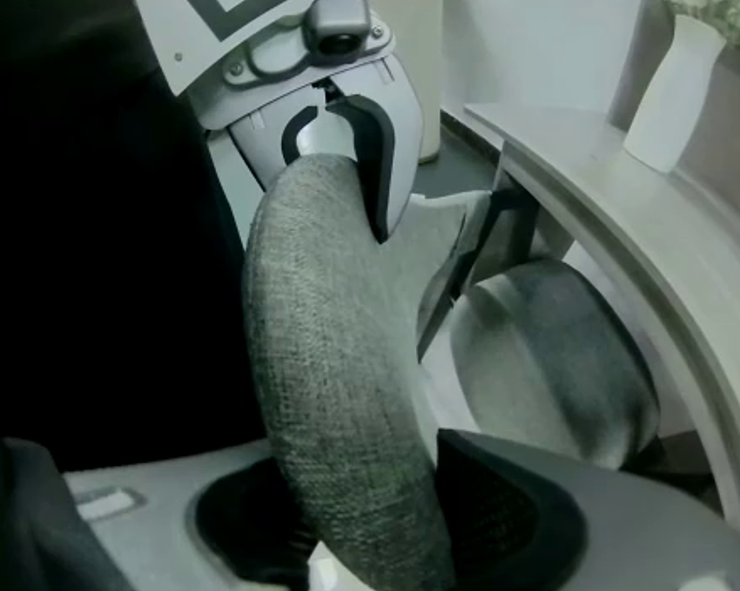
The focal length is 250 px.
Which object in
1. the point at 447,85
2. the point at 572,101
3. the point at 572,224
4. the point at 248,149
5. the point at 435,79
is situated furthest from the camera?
the point at 447,85

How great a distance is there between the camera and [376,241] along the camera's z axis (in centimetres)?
17.4

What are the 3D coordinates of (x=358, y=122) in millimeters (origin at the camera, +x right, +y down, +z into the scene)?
(-9, -115, 151)

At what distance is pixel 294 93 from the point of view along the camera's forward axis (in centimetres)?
11.2

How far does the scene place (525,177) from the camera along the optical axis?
0.348 m

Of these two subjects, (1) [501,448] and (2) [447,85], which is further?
(2) [447,85]

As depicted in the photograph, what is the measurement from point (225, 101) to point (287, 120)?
0.115 feet

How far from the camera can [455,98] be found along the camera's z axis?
1.160m

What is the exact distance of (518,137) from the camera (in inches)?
11.46

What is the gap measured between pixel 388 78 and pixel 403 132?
0.103ft

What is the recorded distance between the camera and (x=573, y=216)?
10.52 inches

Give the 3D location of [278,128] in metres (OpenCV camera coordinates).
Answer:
(-0.050, -0.089, 0.120)

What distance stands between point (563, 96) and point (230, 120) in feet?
3.177

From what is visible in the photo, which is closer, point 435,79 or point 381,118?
point 381,118

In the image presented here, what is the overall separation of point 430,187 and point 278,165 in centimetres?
98.6

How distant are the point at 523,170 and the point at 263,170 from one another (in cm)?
39.7

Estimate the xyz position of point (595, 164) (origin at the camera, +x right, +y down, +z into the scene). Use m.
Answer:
(0.309, -0.188, 0.254)

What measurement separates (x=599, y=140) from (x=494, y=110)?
0.189 m

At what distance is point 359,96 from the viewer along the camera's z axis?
0.387 ft

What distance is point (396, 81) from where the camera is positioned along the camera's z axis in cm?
11.5

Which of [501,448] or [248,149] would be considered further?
[248,149]

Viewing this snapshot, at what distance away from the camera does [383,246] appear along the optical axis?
180 mm

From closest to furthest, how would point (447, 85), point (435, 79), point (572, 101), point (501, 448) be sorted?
point (501, 448)
point (572, 101)
point (435, 79)
point (447, 85)
